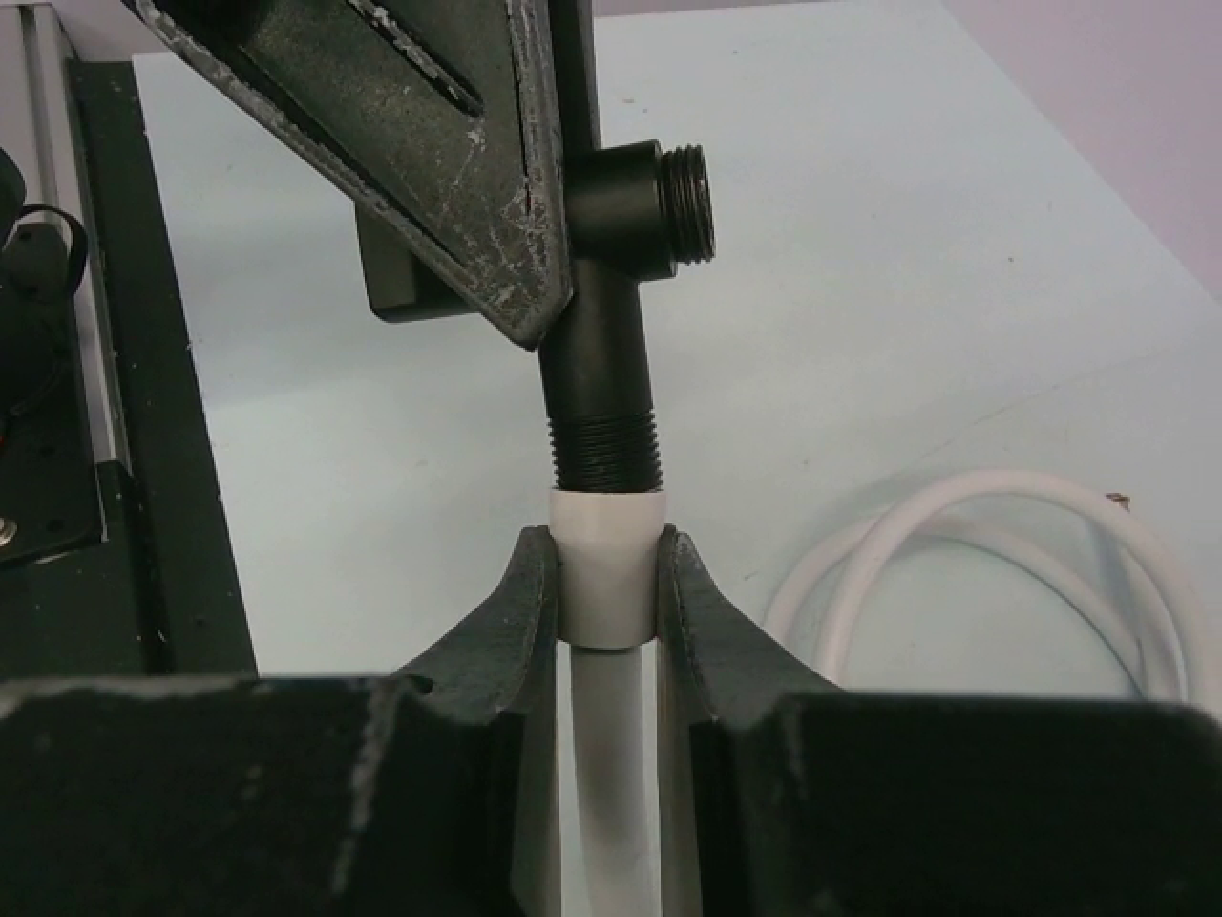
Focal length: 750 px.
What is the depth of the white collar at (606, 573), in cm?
13.9
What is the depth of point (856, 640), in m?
0.38
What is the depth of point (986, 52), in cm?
68.5
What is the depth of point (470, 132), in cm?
11.9
